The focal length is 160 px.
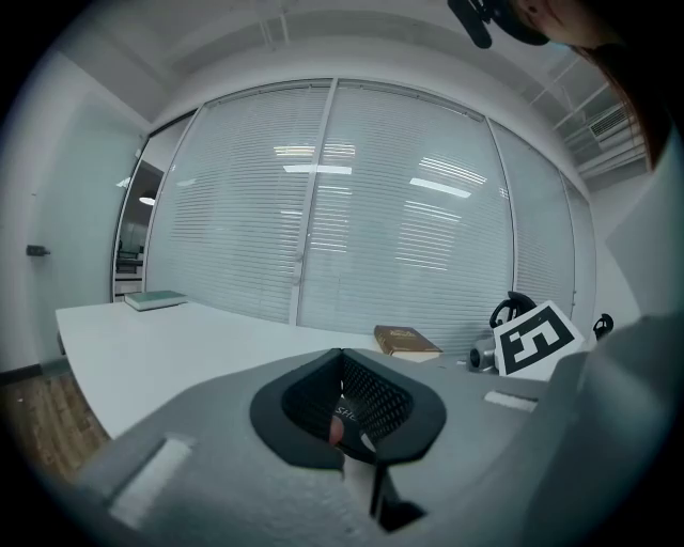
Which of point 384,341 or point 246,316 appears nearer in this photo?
point 384,341

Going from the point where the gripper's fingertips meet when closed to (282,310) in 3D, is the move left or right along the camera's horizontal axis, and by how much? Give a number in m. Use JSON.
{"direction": "left", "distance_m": 0.261}

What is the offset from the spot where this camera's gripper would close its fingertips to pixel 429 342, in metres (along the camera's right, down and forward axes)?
(0.279, 0.185, 0.361)

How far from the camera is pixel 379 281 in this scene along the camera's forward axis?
0.655 meters

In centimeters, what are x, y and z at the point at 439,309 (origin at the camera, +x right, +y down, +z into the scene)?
(43.6, 17.3, 64.7)

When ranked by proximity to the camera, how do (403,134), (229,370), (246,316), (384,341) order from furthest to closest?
(403,134), (246,316), (384,341), (229,370)

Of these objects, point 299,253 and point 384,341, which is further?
point 299,253

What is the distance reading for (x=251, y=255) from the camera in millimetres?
662

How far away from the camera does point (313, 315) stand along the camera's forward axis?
2.139 feet

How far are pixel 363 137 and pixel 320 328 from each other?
0.946m

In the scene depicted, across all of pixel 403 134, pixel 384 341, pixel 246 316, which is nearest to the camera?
pixel 384 341

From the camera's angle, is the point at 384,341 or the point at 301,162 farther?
the point at 301,162

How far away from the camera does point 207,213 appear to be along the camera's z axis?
2.212 ft

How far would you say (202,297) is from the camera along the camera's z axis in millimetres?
660

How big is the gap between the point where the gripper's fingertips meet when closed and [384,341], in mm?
434

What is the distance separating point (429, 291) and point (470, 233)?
1.212 feet

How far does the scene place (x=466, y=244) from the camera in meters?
0.656

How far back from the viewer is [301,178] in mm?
670

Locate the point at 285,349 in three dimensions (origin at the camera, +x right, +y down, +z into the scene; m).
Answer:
(-0.161, 0.227, 0.419)

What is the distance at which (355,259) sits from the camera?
25.95 inches

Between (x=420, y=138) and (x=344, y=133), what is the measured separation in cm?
41.2

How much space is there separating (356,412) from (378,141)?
969 mm

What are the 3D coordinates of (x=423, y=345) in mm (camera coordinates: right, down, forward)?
(252, 233, 443)

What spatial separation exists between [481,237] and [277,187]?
1026 mm

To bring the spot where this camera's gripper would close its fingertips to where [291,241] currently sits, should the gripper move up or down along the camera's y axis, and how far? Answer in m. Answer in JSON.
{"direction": "up", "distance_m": 0.175}

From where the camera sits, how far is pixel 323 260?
2.163ft

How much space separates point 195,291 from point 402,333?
996 mm
